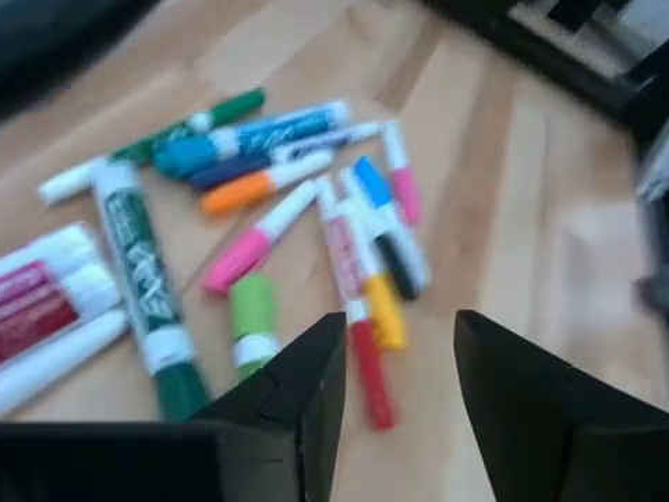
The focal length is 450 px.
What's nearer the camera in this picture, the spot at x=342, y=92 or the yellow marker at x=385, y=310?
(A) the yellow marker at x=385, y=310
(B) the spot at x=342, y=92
(A) the yellow marker at x=385, y=310

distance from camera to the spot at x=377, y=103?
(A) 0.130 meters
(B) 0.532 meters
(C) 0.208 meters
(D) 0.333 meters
(D) 0.333 meters

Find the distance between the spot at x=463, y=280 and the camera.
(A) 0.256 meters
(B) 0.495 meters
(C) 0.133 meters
(A) 0.256 meters

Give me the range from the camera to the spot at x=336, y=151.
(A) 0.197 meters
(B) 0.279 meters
(B) 0.279 meters

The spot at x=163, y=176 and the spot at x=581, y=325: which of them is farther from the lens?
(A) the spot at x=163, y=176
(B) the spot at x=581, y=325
(B) the spot at x=581, y=325

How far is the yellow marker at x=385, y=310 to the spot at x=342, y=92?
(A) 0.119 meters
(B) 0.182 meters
(B) 0.182 meters

